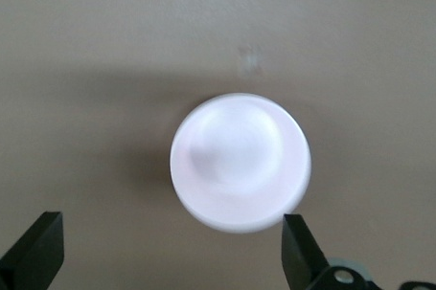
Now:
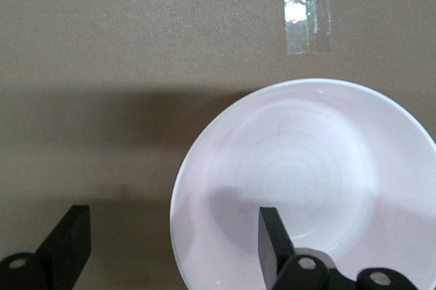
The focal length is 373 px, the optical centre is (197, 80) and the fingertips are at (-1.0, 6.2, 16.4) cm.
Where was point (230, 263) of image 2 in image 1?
[201, 186]
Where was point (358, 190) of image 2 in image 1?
[272, 153]
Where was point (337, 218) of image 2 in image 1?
[260, 166]
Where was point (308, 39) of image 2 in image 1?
[250, 70]
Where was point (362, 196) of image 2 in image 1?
[274, 156]
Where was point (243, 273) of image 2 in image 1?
[207, 191]
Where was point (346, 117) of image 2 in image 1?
[268, 115]
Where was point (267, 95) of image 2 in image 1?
[224, 98]
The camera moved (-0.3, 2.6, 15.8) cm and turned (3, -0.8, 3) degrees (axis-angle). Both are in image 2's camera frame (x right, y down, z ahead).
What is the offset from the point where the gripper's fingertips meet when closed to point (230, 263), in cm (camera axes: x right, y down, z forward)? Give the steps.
Same point in image 1: (201, 186)
Lens distortion: small
Corrected for the turn = (201, 186) rotated by (-3, 0.8, -3) degrees = (212, 207)
Parallax in y = 207 - 263 = -56 px
Pixels from centre = 207 - 80 = 127 px
Depth = (focal length × move down - pixels from centre × move ahead) / parallax = (373 × 2.6 - 127 × 15.8) / (-56) = (969.8 - 2006.6) / (-56) = -1036.8 / (-56) = 18.5 cm
Right of the camera = (x - centre x) × depth / focal length = (230 - 197) × 18.5 / 373 = 1.6 cm
Down from the camera = (y - centre y) × depth / focal length = (263 - 80) × 18.5 / 373 = 9.1 cm
From the fingertips = (right, down, depth) - fingertips = (1.6, 9.1, 18.5) - (-1.0, 6.2, 16.4) = (2.6, 2.9, 2.1) cm
If I closed now, would that point be between the fingertips? no
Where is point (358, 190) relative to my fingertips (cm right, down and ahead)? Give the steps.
Same point in image 1: (272, 153)
Lens distortion: small
Corrected for the turn = (272, 153) rotated by (-3, 0.8, -3) degrees = (283, 170)
Parallax in x = 283 - 358 = -75 px
Pixels from centre = 283 - 197 = 86 px
Depth = (focal length × move right - pixels from centre × move ahead) / parallax = (373 × (-0.3) - 86 × 15.8) / (-75) = (-111.9 - 1358.8) / (-75) = -1470.7 / (-75) = 19.6 cm
Right of the camera ≈ 8.6 cm
Down from the camera ≈ 5.9 cm
From the fingertips = (right, down, depth) - fingertips = (8.6, 5.9, 19.6) - (-1.0, 6.2, 16.4) = (9.6, -0.3, 3.2) cm
If I closed now, would that point be between the fingertips? no
